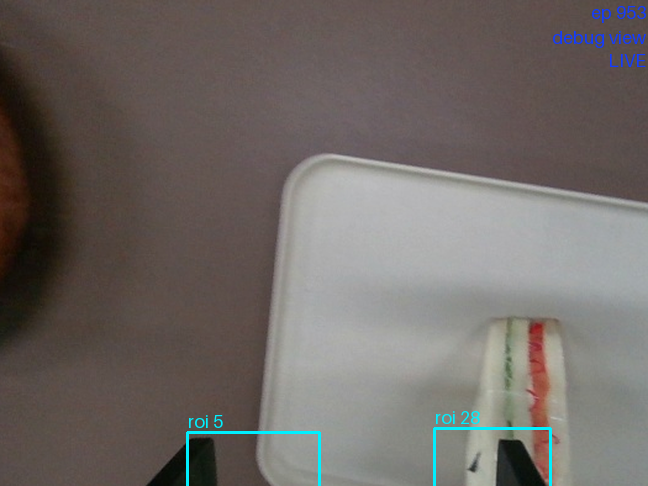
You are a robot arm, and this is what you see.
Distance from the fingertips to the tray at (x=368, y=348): 198 millimetres.
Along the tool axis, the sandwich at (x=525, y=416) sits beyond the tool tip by 128 millimetres.
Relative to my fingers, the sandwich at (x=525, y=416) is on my right.
